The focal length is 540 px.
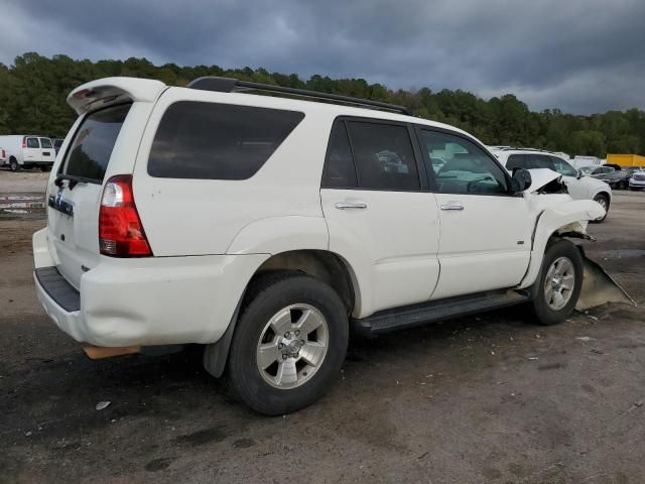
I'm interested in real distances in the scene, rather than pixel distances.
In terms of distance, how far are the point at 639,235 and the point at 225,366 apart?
460 inches

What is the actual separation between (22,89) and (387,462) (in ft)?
250

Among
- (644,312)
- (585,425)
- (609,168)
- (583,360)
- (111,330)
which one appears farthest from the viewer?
(609,168)

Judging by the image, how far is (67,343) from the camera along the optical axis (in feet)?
14.6

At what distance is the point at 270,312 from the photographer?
122 inches

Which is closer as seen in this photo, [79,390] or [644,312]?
[79,390]

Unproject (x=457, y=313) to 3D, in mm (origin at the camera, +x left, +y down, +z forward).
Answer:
(-1035, 546, 4156)

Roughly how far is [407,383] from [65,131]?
68.8 m

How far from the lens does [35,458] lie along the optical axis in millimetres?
2826

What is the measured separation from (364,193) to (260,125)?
0.81 m

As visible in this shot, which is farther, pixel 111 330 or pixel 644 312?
pixel 644 312

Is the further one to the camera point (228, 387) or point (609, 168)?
point (609, 168)

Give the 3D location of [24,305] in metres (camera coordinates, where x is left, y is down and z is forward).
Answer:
(3.02, 0.64, 5.49)

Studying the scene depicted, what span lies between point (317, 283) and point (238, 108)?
1143mm

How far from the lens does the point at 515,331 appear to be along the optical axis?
16.7 ft

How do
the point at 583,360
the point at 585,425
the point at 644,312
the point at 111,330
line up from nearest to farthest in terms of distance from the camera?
1. the point at 111,330
2. the point at 585,425
3. the point at 583,360
4. the point at 644,312

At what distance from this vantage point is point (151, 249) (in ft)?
9.01

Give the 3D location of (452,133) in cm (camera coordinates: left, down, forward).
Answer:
(-105, -88, 439)

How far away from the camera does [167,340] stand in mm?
2902

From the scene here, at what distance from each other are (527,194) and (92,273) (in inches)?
146

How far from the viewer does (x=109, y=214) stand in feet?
8.97

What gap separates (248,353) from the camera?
3057mm

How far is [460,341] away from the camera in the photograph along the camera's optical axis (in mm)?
4797
